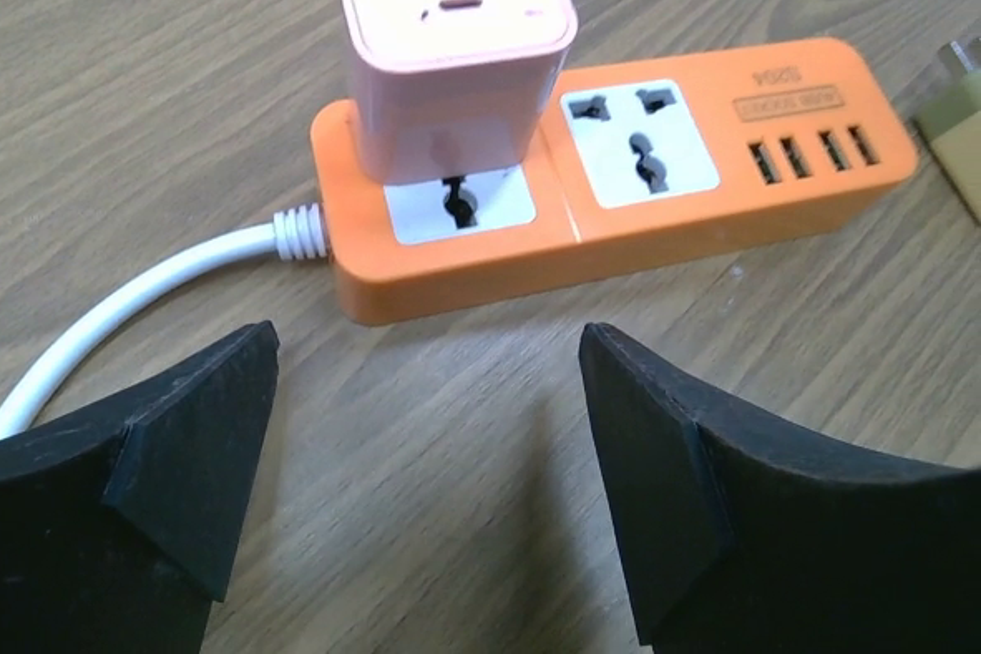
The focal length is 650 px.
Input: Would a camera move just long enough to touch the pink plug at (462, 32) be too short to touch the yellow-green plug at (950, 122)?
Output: yes
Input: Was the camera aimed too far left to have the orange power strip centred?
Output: yes
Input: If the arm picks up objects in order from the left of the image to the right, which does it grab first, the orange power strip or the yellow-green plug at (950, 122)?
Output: the orange power strip
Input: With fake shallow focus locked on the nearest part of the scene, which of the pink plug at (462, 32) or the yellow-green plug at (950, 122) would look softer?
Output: the yellow-green plug
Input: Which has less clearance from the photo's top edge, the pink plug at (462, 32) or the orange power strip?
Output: the pink plug
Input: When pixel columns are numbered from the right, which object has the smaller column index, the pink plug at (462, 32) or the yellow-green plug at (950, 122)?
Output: the yellow-green plug
